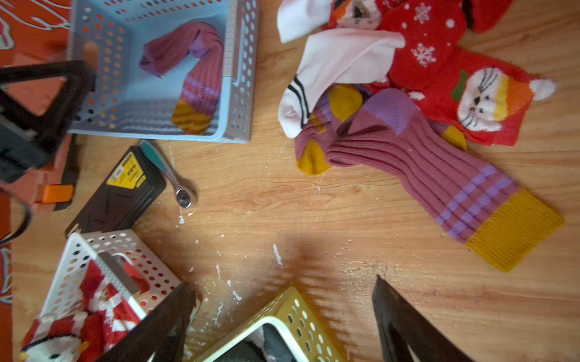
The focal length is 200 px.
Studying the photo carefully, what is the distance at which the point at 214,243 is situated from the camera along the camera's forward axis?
1.042ft

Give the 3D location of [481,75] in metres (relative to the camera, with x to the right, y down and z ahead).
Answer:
(0.202, -0.096, 0.207)

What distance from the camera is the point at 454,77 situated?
20.4cm

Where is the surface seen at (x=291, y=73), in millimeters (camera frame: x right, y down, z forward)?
(11, -135, 285)

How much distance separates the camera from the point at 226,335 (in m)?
0.30

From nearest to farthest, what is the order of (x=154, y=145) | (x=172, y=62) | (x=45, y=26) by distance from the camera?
(x=172, y=62) < (x=154, y=145) < (x=45, y=26)

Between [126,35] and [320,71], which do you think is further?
[126,35]

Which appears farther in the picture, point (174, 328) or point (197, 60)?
point (197, 60)

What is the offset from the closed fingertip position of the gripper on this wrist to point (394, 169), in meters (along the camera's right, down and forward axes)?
(0.103, -0.056, 0.093)

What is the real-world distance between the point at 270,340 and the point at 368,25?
0.35m

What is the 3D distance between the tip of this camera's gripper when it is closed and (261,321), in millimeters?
132

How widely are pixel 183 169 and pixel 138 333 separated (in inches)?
12.13

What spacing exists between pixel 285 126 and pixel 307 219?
0.12 meters

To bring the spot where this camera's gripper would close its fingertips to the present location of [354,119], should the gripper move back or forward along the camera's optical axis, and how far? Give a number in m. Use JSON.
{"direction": "forward", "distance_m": 0.116}

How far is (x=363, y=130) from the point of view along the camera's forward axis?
20.7 centimetres

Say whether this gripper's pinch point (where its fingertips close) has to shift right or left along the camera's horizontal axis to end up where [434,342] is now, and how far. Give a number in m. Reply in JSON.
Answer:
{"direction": "right", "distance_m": 0.045}

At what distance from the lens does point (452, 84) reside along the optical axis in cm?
20.5

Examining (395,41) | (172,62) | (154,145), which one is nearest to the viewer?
(395,41)

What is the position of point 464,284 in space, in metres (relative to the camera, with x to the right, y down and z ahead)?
(0.190, 0.106, 0.213)

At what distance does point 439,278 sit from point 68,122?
1.317 ft

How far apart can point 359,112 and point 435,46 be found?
0.296 feet

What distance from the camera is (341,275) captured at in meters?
0.26

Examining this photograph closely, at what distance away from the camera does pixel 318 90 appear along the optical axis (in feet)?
0.65

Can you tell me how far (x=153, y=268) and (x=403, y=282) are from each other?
0.36m

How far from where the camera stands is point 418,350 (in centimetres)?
6.5

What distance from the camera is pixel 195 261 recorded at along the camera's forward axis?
1.077ft
